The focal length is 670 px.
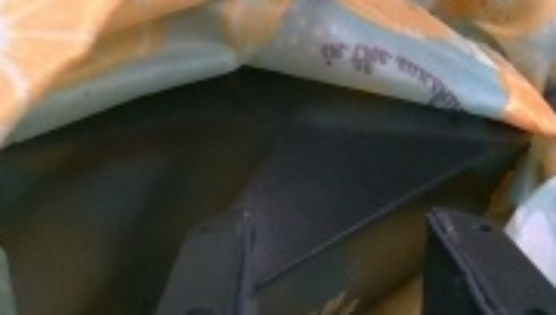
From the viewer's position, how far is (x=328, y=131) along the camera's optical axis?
0.506 ft

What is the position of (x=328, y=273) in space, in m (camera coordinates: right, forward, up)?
(0.010, 0.136, -0.024)

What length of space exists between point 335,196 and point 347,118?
0.078ft

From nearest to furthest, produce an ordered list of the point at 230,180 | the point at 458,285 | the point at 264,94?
the point at 458,285 → the point at 230,180 → the point at 264,94

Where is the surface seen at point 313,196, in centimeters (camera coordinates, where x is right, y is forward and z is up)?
(0.7, 14.1, -0.8)

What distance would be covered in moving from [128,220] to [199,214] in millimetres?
13

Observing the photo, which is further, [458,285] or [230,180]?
[230,180]

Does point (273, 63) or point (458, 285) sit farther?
point (273, 63)

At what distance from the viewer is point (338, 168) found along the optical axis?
0.146 m

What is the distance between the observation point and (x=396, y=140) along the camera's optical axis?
160 mm

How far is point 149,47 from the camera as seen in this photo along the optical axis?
12.4 centimetres

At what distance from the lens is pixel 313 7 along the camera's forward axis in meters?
0.156

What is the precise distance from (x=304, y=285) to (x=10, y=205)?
5.7 cm

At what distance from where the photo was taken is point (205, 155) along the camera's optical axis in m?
0.133

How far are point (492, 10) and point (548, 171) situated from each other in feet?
0.193

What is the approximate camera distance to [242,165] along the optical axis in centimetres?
13.6

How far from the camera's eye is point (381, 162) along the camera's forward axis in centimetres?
15.1

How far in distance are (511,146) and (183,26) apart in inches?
3.55

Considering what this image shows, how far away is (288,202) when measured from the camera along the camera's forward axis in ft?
0.434

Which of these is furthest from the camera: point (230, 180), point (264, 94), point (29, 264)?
point (264, 94)

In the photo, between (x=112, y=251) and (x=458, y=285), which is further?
(x=112, y=251)

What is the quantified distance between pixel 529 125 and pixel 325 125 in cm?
5.7

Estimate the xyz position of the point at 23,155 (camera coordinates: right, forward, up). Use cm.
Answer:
(-4.3, 11.4, 0.0)
